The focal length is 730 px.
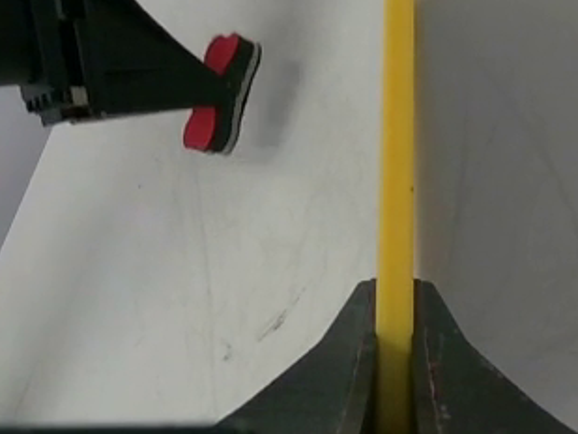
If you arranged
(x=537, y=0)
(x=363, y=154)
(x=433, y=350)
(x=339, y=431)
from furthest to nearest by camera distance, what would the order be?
(x=363, y=154), (x=537, y=0), (x=433, y=350), (x=339, y=431)

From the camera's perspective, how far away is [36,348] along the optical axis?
670 millimetres

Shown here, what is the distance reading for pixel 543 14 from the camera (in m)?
0.325

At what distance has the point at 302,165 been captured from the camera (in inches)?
17.29

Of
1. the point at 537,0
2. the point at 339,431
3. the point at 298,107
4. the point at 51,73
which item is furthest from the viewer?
the point at 298,107

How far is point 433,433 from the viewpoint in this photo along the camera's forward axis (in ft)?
0.244

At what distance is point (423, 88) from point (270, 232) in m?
0.131

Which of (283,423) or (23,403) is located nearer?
(283,423)

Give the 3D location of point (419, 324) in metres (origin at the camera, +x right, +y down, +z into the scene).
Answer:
(0.021, 0.017, 0.114)

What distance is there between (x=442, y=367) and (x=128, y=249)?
512 millimetres

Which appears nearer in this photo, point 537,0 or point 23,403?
point 537,0

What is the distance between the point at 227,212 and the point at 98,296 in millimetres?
171

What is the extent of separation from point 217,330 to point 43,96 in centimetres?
16.7

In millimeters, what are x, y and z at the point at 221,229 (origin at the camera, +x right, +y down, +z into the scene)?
(-42, 8, 487)

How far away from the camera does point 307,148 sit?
0.439 meters

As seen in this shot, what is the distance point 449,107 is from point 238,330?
0.182m

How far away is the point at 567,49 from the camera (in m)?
0.307

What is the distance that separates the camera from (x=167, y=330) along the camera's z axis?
502 mm

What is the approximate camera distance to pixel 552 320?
27.3 centimetres

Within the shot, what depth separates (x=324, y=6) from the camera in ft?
1.559

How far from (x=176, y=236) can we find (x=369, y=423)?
45.6cm

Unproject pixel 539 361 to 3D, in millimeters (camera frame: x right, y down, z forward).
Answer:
(97, 56, 273)

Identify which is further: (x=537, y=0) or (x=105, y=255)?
(x=105, y=255)
